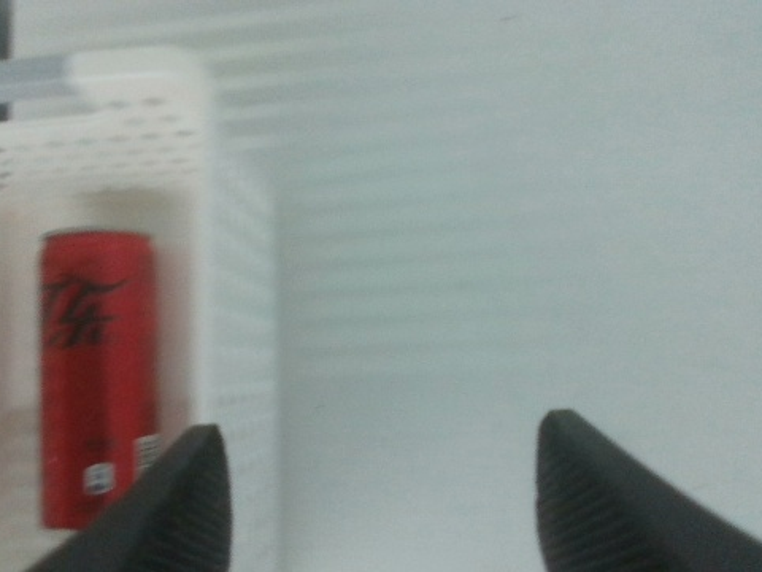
<question>How far to the side of the end effector does the can at pixel (97, 374) lie (cm)?</question>
<answer>Left: 13.0cm</answer>
<question>How much further along its pointing direction must the tool tip go to reach the level of the can at pixel (97, 374) (cm)?</question>
<answer>Approx. 20.5cm</answer>
